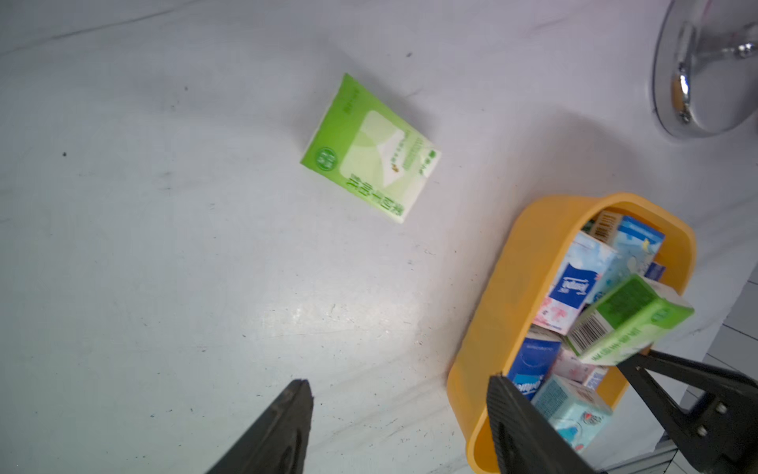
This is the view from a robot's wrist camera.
**Question:** For 'the gripper does not have the blue pack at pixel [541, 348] on its ___ side' to be inaccurate in the camera view, which word goes in the blank, left or right?
**Answer:** right

**Question:** If you stood in front of the camera, facing it, which way, right or left, would you turn your head to look straight at the blue pack?
**Answer:** left

